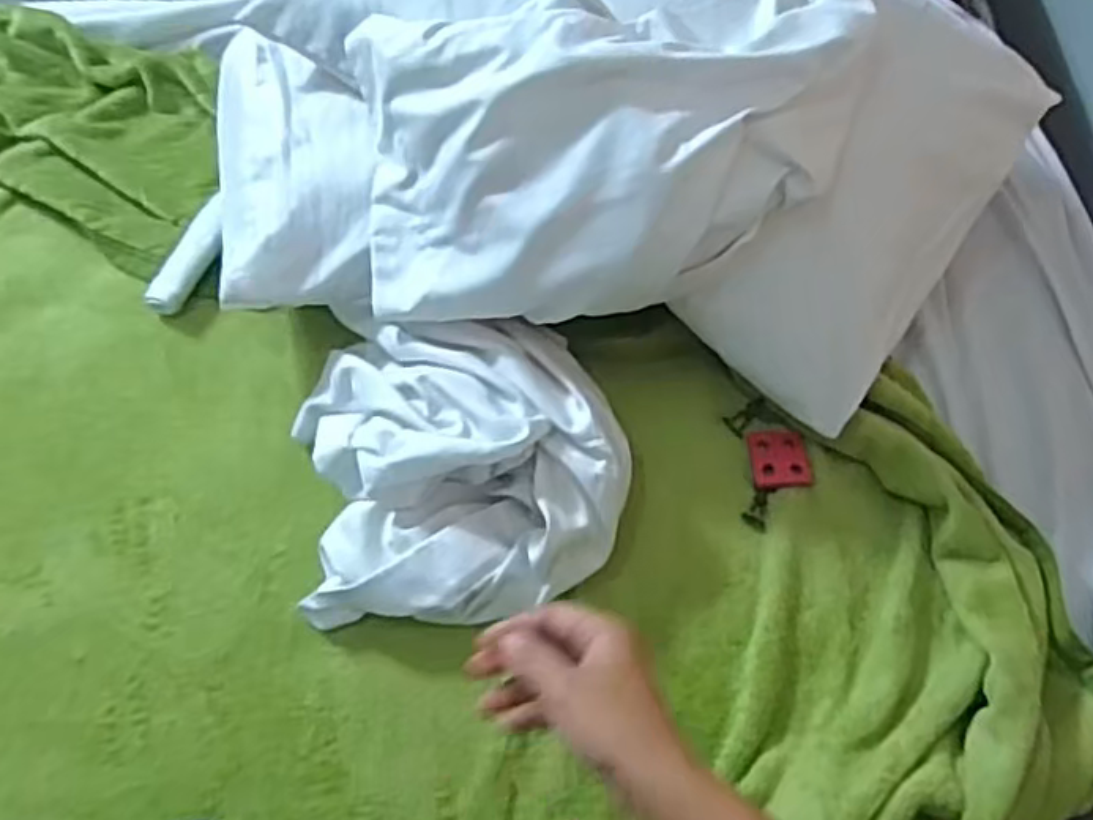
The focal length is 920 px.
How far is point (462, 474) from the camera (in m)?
0.714
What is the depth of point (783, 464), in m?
0.820
